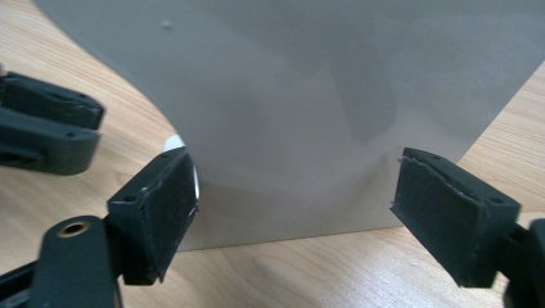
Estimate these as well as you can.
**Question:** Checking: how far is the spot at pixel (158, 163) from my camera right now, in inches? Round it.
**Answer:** ~3 in

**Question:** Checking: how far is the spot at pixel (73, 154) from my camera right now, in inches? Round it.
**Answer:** ~5 in

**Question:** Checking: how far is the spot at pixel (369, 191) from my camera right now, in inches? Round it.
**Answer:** ~5 in

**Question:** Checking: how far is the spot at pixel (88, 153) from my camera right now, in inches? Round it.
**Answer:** ~5 in

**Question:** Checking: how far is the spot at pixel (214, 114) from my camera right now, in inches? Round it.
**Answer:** ~3 in

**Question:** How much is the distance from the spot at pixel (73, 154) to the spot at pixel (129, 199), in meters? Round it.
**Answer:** ~0.08 m

